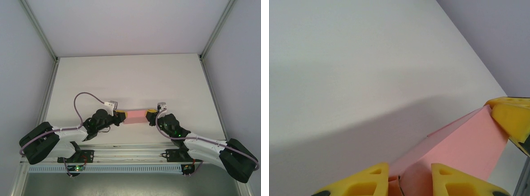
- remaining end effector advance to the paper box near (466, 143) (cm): 2.7
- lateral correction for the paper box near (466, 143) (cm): 3.5 to the right
